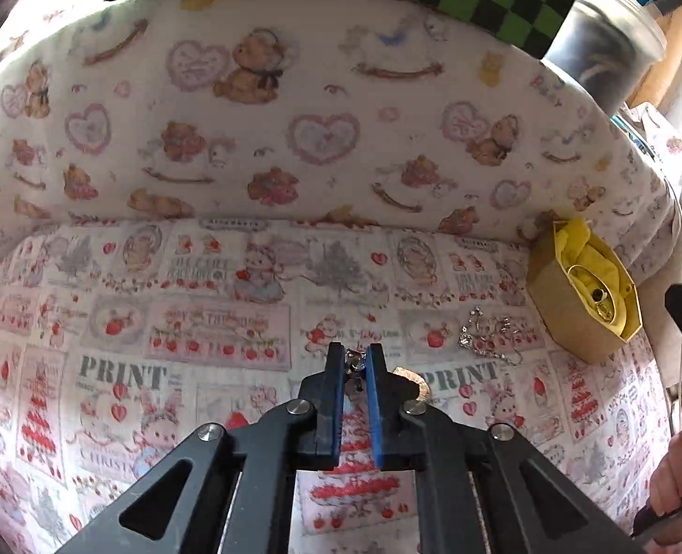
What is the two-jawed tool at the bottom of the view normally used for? Gripping and picking up objects
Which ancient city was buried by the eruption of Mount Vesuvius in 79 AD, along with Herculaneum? Pompeii
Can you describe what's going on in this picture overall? A dark two-jawed gripper reaches over a surface covered in patterned cloth, with something small and shiny at its tips. A silvery chain-like piece lies on the cloth to the right, near an open box lined with bright fabric. Part of a person's hand shows at the right edge.
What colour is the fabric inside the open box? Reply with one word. Yellow
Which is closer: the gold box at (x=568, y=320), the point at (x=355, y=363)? The point at (x=355, y=363).
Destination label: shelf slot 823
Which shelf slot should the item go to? Shelf slot 823
